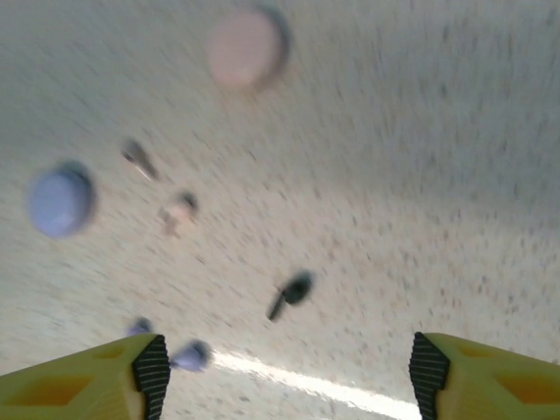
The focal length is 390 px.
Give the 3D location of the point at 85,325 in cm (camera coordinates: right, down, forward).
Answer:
(-14.0, 8.3, 27.6)

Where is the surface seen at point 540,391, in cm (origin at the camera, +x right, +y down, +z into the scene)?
(4.7, 3.3, 6.8)

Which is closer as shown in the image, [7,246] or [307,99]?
[307,99]

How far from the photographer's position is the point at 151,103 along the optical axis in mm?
265

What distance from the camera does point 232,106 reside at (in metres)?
0.244

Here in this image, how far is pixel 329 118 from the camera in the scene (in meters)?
0.222

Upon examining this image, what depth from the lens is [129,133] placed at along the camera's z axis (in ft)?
0.889

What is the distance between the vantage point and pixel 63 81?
11.63 inches

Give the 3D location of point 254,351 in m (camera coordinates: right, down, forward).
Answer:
(-0.015, 0.085, 0.231)

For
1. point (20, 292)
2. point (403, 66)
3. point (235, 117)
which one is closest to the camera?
point (403, 66)

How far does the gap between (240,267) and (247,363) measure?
0.058 metres

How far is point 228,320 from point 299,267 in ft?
0.189

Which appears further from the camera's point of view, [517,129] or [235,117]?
[235,117]

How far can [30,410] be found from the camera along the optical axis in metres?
0.059

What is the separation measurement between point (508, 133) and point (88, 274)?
0.281m

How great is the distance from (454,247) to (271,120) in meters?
0.127

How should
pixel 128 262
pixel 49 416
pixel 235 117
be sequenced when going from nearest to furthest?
pixel 49 416 < pixel 235 117 < pixel 128 262

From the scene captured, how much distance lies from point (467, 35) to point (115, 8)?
24.1 cm

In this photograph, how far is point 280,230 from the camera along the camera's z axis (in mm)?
229

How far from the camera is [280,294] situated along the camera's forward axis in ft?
0.745

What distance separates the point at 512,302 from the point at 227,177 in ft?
0.563

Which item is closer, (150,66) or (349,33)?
(349,33)

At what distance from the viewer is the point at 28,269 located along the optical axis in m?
0.298
